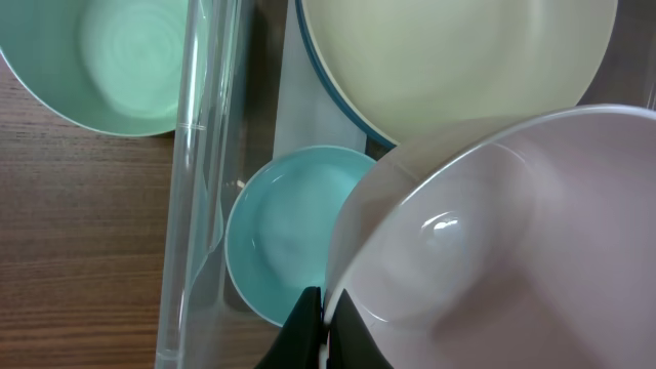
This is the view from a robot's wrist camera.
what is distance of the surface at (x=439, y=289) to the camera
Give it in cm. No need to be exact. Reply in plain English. The depth of the surface at (x=439, y=289) is 15 centimeters.
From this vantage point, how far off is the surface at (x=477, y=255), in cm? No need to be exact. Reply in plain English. Measured from the camera, the surface at (x=477, y=255) is 15 centimeters away.
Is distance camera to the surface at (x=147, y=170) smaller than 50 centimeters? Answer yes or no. yes
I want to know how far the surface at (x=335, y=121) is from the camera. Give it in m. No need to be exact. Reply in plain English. The surface at (x=335, y=121) sits 0.25 meters from the camera.
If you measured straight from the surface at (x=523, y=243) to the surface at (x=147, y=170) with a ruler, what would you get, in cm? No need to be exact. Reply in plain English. Going straight from the surface at (x=523, y=243) to the surface at (x=147, y=170) covers 23 centimeters.
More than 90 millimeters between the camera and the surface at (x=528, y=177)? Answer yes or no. yes
